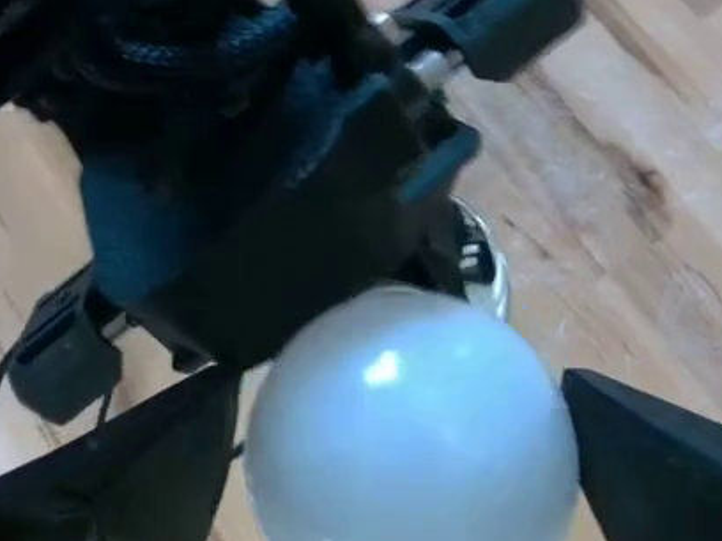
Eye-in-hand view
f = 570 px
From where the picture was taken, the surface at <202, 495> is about 3.5 in away.
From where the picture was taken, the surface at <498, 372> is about 3.6 in away.
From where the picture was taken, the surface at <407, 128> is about 3.4 in away.
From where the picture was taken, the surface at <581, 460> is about 3.8 in away.
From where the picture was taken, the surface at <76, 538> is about 2.1 in away.
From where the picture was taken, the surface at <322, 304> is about 3.9 in away.
